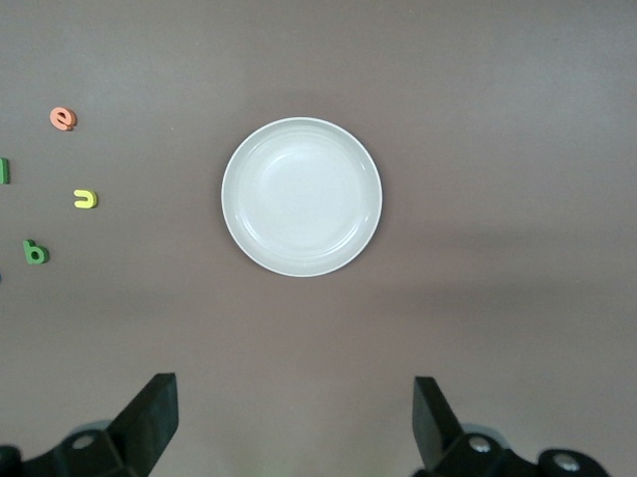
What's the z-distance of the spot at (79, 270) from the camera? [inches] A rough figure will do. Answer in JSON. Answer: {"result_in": 21}
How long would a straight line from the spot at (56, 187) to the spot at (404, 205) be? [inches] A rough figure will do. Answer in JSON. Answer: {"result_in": 18}
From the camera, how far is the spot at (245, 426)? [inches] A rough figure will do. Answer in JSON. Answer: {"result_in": 23}
